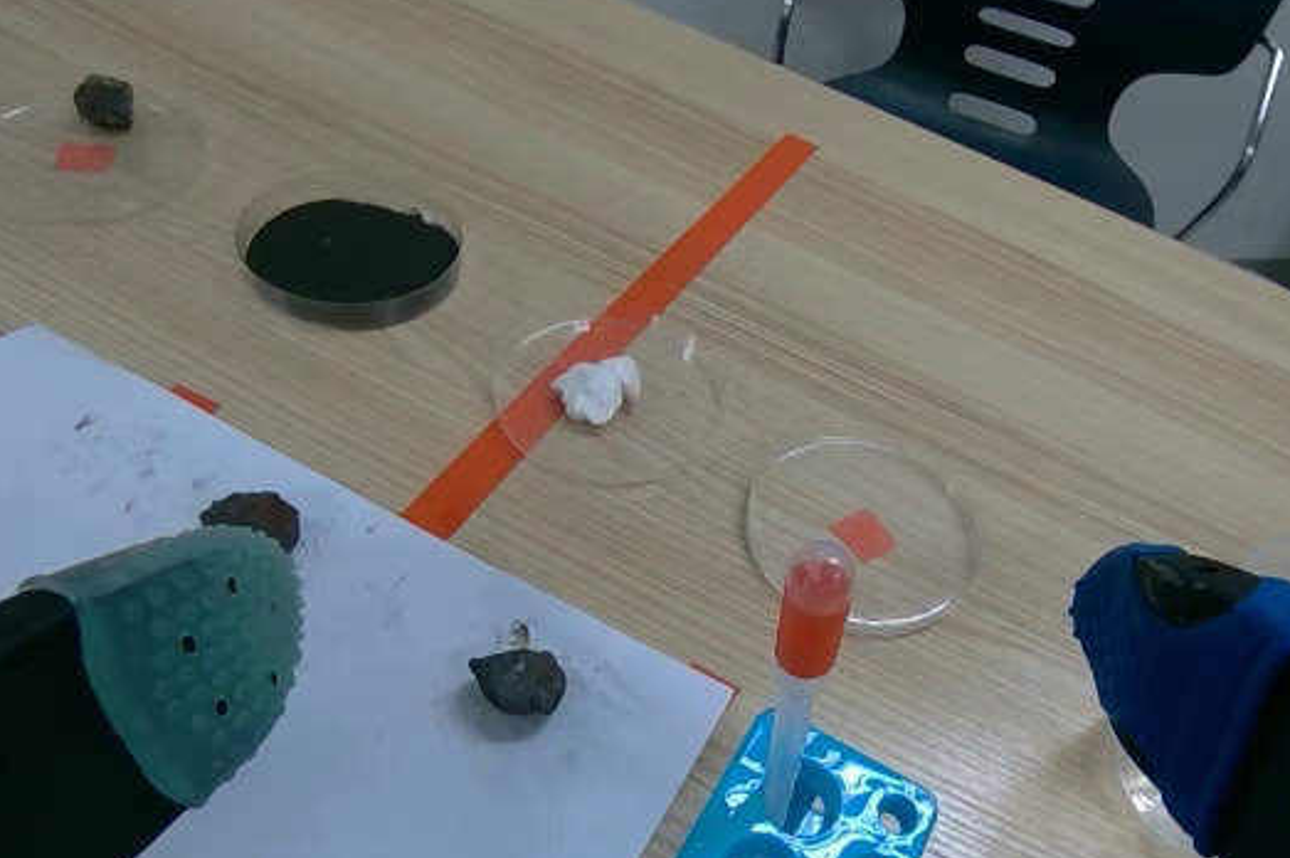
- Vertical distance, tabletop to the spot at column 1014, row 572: 0.0 centimetres
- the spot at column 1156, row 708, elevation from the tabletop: 20.9 centimetres
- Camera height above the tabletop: 29.1 centimetres
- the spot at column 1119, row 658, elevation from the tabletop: 20.6 centimetres
